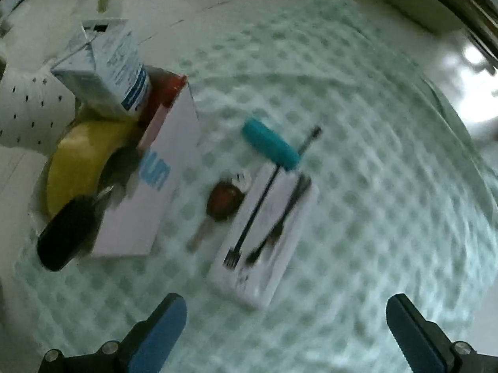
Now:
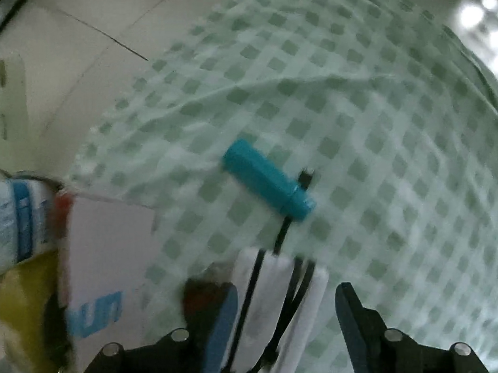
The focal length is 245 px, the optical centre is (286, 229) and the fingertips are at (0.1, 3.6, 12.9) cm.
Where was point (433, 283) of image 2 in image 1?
[390, 221]
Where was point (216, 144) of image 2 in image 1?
[254, 101]
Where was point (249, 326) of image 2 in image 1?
[261, 215]
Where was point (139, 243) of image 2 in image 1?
[189, 144]
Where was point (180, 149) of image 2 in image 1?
[229, 98]
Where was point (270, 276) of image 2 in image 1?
[282, 181]
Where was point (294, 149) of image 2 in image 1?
[302, 115]
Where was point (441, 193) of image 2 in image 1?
[395, 161]
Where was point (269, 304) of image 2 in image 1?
[278, 203]
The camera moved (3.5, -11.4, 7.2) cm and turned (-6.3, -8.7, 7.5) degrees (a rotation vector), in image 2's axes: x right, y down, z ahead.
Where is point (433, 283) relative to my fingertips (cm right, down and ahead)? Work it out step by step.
Match in image 1: (390, 221)
Lens distortion: too large to triangulate
Estimated depth ≈ 19.4 cm
Right of the camera ≈ 13.7 cm
Down from the camera ≈ 5.0 cm
Offset = (right, down, depth) - fingertips = (13.7, 5.0, 19.4) - (0.1, 3.6, 12.9) = (13.6, 1.4, 6.5) cm
Between the fingers? no
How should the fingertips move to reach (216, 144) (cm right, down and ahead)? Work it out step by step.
Match in image 1: (254, 101)
Lens distortion: too large to triangulate
Estimated depth ≈ 18.3 cm
Right of the camera ≈ -5.6 cm
Down from the camera ≈ -6.9 cm
Offset = (right, down, depth) - fingertips = (-5.6, -6.9, 18.3) - (0.1, 3.6, 12.9) = (-5.7, -10.5, 5.4) cm
Between the fingers? no
